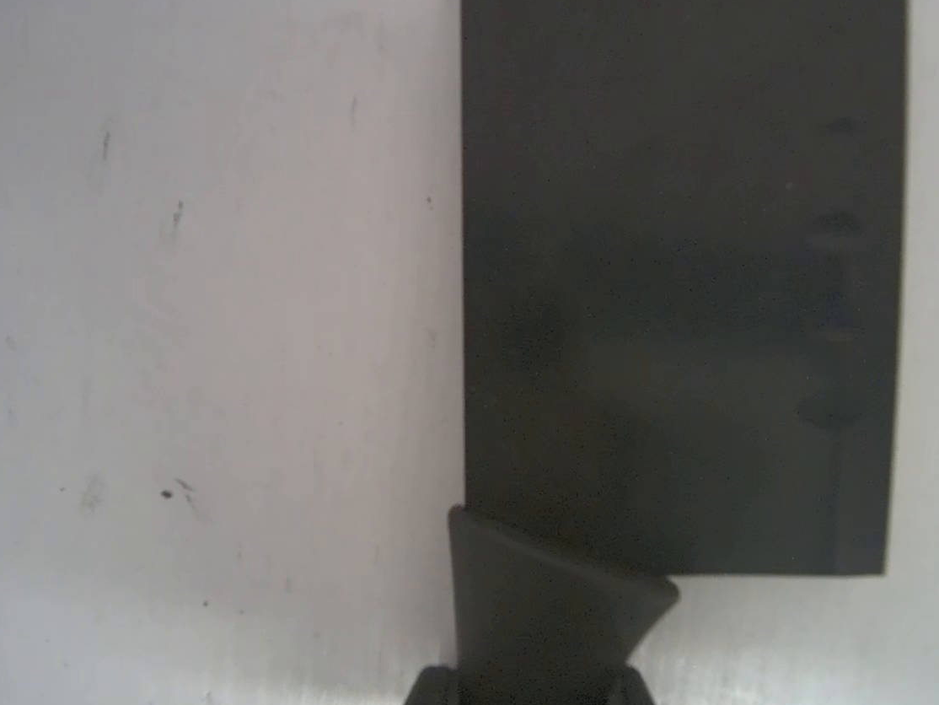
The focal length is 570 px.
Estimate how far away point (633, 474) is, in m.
0.096
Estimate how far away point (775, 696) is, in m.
0.101
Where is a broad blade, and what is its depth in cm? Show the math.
Pixel: (682, 213)
Opposite edges: (463, 197), (903, 197)
Apparent size = 903 − 463 = 440 px
Actual size ≈ 7.0 cm
Distance from the camera = focal length × actual size / apparent size = 570 × 7.0 / 440 = 9.1 cm
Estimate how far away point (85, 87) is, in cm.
10.1
